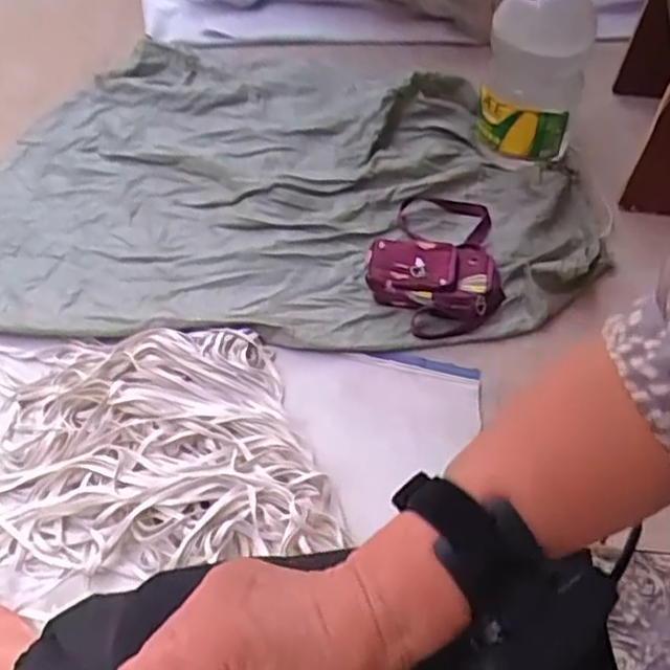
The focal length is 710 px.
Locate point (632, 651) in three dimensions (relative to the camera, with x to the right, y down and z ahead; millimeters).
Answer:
(134, 143, 319)

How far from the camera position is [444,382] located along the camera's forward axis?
3.234ft

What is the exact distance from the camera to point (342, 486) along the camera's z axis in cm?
86.0

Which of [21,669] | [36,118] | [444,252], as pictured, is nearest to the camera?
[21,669]

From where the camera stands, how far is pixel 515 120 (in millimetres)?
1284

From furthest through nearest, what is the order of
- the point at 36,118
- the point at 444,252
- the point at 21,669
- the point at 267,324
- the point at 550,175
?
the point at 36,118 → the point at 550,175 → the point at 444,252 → the point at 267,324 → the point at 21,669

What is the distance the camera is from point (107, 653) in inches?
17.59

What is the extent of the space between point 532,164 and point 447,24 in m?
0.671

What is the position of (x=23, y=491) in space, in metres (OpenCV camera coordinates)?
(-0.375, 0.189, 0.853)

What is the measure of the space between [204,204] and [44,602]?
69.3cm

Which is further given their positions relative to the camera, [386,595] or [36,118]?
[36,118]

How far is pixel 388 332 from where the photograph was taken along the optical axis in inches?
40.93

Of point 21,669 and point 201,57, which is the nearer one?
point 21,669

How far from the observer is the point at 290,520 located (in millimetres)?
764

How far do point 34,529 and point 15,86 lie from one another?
0.997 m

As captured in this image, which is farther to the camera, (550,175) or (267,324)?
(550,175)

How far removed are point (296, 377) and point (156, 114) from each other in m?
0.730

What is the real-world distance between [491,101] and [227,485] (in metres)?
0.887

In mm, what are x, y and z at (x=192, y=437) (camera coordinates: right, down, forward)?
(-174, 125, 863)

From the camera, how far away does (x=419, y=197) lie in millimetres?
1225

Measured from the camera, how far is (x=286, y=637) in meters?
0.268

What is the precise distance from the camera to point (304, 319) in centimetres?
103.0

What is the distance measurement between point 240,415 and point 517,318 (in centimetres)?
44.1
